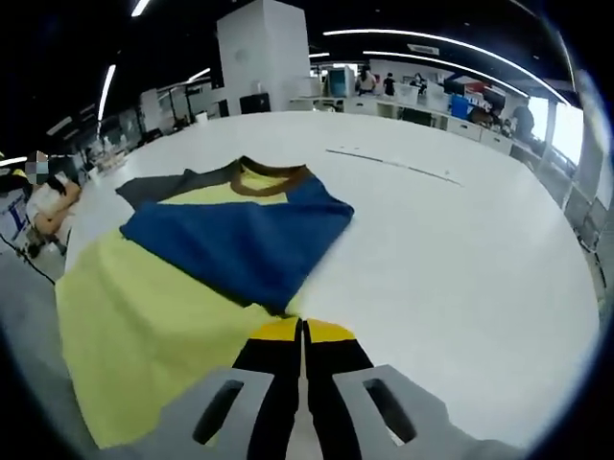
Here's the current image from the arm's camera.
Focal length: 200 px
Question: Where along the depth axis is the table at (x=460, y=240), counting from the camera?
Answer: The depth is 183 mm.

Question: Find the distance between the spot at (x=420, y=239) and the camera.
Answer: About 192 mm from the camera.

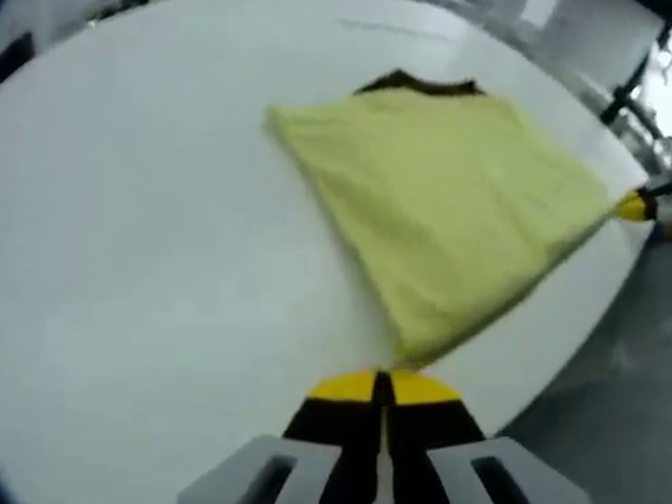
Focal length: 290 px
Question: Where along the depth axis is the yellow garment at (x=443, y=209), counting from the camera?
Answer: The depth is 178 mm.

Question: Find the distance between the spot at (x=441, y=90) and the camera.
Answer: About 269 mm from the camera.

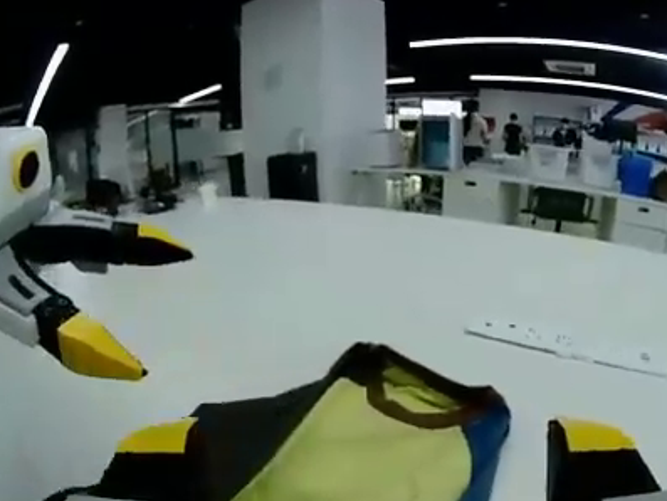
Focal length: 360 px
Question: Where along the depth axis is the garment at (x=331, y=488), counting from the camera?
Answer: The depth is 225 mm.

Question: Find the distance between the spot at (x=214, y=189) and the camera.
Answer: About 1571 mm from the camera.

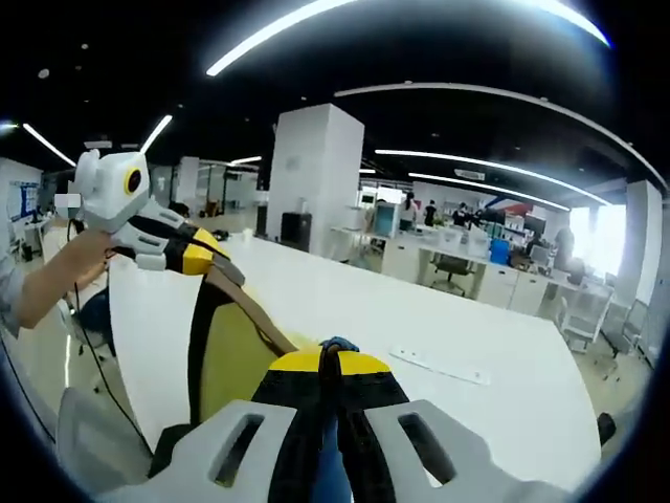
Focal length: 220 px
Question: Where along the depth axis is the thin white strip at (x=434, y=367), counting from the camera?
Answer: The depth is 473 mm.

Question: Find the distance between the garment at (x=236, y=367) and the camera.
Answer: About 178 mm from the camera.

